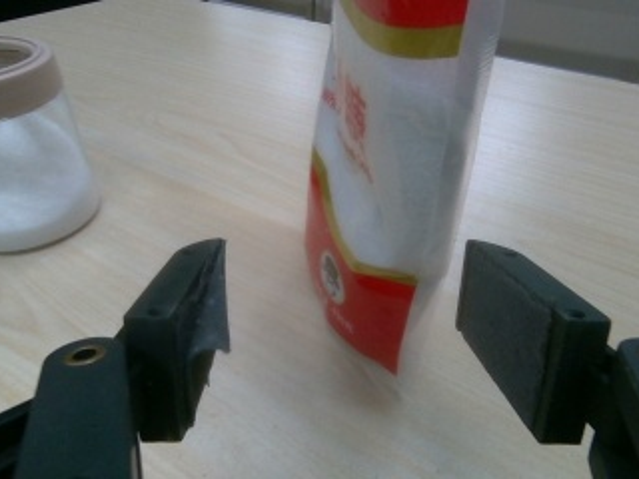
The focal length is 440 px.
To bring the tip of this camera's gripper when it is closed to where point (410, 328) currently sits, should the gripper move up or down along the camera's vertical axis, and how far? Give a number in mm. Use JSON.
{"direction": "down", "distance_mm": 26}

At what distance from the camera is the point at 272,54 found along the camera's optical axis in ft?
1.558

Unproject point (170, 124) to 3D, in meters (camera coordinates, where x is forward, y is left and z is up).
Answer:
(0.351, 0.122, 0.094)

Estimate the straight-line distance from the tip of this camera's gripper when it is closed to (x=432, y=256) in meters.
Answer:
0.037

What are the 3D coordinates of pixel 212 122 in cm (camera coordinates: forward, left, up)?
(35.4, 8.8, 9.6)

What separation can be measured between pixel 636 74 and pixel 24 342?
1.403m

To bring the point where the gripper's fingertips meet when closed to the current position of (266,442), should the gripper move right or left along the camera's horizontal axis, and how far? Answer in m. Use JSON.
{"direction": "left", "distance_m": 0.025}

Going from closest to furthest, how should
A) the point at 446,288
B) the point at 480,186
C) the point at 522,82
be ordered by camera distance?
the point at 446,288 → the point at 480,186 → the point at 522,82

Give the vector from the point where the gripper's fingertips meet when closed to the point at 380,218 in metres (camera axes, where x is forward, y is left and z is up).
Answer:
(0.023, -0.014, 0.013)

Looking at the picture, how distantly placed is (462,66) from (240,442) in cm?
14.6

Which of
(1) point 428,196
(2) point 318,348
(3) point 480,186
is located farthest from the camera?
(3) point 480,186

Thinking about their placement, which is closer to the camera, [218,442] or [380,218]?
[380,218]

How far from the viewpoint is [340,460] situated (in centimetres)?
16.0

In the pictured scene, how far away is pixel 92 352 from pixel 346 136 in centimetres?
10.6

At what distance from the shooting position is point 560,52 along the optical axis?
1170 mm

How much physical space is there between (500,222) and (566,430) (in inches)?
8.23

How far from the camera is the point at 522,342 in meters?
0.080

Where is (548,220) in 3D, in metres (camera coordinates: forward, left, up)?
(0.271, -0.140, 0.012)

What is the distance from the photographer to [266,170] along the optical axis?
0.304 meters

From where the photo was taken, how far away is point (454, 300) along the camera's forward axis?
0.220 metres

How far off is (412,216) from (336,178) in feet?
0.151

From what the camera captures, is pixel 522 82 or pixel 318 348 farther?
pixel 522 82

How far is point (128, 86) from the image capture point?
40.5 cm

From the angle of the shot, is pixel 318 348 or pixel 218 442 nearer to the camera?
pixel 218 442

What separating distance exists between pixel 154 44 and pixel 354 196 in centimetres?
45.2

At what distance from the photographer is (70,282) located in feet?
0.722

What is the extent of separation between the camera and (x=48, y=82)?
204 millimetres
